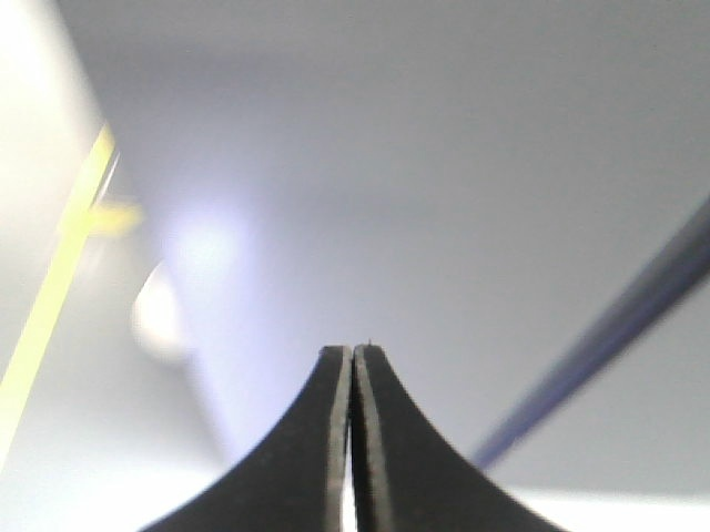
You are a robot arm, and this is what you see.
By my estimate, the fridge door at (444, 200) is 347 millimeters from the camera.
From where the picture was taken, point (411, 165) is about 323 millimeters away.
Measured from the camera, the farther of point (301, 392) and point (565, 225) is point (565, 225).
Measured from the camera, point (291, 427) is 84 millimeters away.
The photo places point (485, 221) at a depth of 365 millimeters.
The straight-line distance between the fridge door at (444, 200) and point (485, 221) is 37 millimeters.
